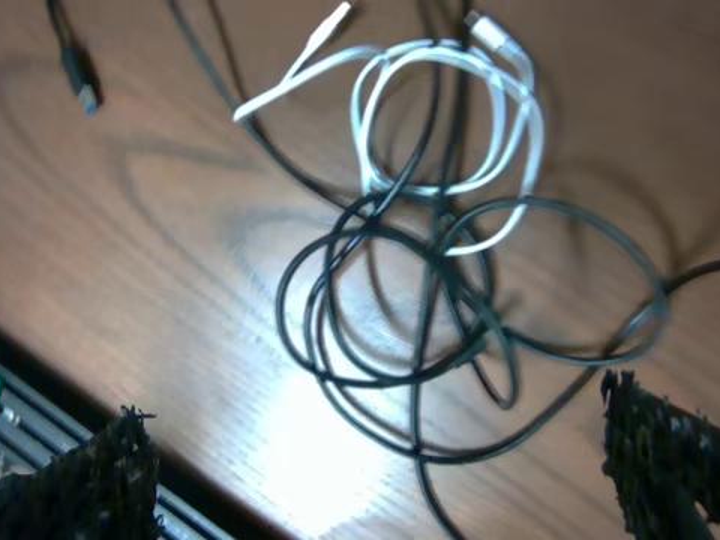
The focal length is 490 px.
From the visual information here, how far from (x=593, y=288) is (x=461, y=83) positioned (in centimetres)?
12.6

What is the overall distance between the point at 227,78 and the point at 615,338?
0.260 metres

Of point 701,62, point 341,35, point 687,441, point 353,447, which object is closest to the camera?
point 687,441

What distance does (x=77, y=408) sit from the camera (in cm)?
33.5

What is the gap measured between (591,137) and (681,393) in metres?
0.137

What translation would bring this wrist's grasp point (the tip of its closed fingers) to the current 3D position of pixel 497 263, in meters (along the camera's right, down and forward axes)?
(0.073, -0.038, 0.164)

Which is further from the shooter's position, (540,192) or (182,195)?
(182,195)

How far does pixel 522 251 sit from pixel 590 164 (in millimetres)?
54

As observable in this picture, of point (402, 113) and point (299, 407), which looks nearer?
point (402, 113)

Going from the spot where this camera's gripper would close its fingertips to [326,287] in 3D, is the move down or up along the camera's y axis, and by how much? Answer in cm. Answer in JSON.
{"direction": "up", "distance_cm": 2.4}

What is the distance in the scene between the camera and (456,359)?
268 mm

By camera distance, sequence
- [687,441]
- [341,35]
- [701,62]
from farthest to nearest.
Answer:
[341,35] → [701,62] → [687,441]

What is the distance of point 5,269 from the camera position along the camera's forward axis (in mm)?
349

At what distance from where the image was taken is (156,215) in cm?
31.0

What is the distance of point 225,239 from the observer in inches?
11.77

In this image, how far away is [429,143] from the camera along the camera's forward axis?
0.856 ft

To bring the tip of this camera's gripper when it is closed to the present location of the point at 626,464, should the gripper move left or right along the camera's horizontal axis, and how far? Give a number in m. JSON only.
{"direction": "right", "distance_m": 0.043}

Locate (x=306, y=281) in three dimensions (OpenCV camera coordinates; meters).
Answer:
(-0.031, 0.007, 0.289)

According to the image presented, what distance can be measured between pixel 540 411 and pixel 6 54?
1.338ft

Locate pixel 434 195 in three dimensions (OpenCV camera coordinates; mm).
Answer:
(40, -40, 263)

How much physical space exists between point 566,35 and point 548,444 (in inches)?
8.37

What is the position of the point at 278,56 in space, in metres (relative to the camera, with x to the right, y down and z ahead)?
(-0.047, -0.122, 0.277)

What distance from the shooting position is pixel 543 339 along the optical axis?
0.258m

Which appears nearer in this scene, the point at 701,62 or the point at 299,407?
the point at 701,62

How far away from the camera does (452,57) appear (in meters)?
0.250

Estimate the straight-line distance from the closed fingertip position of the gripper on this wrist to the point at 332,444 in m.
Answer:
0.215

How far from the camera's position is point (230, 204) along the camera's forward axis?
296 millimetres
